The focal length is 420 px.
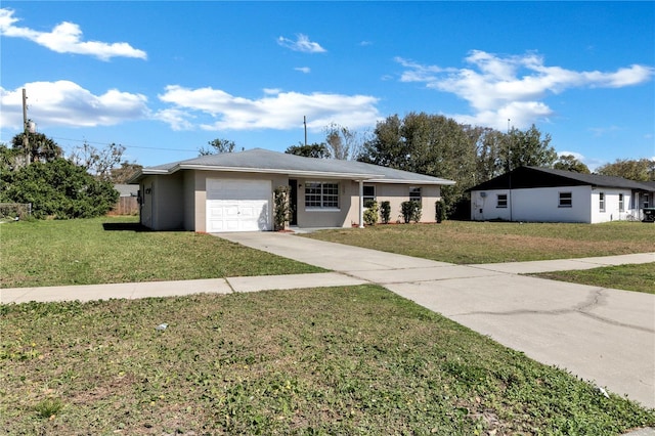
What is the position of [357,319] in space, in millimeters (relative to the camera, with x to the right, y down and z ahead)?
(361, 1218, 5000)

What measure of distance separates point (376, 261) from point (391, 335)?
576 cm

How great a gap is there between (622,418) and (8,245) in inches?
593

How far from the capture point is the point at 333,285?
7176 mm

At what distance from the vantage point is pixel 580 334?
4.68 m

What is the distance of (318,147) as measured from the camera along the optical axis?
44.0m

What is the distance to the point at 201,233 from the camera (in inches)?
674

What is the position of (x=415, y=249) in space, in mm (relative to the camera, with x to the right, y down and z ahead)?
(2691, 960, 12852)

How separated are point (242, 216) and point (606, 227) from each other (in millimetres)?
20180

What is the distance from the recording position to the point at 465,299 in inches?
247

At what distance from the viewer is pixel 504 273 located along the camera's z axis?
8.52 meters

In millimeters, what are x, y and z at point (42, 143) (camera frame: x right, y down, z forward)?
(-26578, -6919, 38969)

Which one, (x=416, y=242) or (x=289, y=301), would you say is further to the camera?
(x=416, y=242)

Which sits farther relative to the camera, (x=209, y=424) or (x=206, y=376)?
(x=206, y=376)

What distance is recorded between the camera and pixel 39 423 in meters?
2.61

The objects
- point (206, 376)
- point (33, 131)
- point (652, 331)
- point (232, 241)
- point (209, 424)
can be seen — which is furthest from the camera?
point (33, 131)

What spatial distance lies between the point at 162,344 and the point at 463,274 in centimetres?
611

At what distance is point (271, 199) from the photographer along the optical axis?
19.2 meters

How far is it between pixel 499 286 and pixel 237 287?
14.7 feet

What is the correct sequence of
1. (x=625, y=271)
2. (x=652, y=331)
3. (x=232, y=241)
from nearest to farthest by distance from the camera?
1. (x=652, y=331)
2. (x=625, y=271)
3. (x=232, y=241)

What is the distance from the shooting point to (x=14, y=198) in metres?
29.0

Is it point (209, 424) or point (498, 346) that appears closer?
point (209, 424)

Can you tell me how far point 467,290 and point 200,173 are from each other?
529 inches
